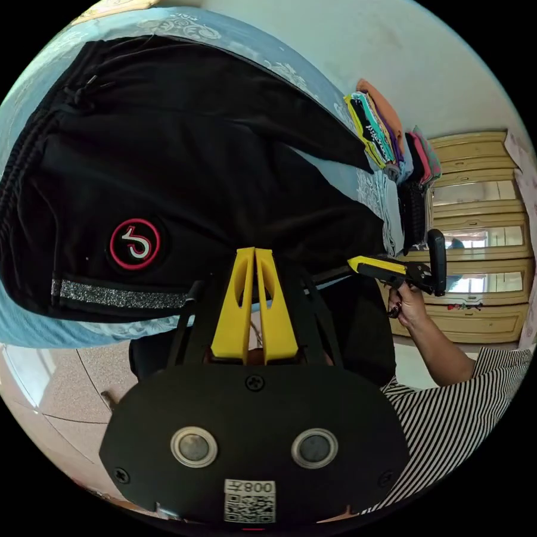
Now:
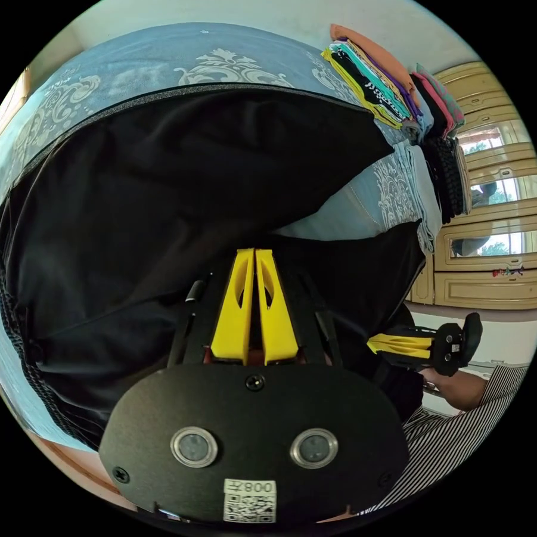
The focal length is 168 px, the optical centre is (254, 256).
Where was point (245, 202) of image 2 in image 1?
[292, 128]
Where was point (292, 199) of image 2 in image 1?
[312, 143]
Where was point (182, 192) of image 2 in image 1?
[264, 106]
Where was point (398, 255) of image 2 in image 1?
[366, 229]
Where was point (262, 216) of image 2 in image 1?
[298, 137]
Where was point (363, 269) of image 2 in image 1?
[345, 209]
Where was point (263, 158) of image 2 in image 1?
[301, 121]
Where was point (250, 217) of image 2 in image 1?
[293, 133]
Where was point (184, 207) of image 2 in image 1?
[264, 111]
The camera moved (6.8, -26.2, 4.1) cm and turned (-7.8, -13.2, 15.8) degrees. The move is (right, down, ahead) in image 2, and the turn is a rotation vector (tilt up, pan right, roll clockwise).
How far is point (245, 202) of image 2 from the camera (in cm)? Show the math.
Same point in image 1: (292, 128)
Lens distortion: too large to triangulate
Estimated depth ≈ 19.3 cm
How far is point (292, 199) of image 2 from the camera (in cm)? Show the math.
Same point in image 1: (312, 143)
Lens distortion: too large to triangulate
Estimated depth ≈ 21.7 cm
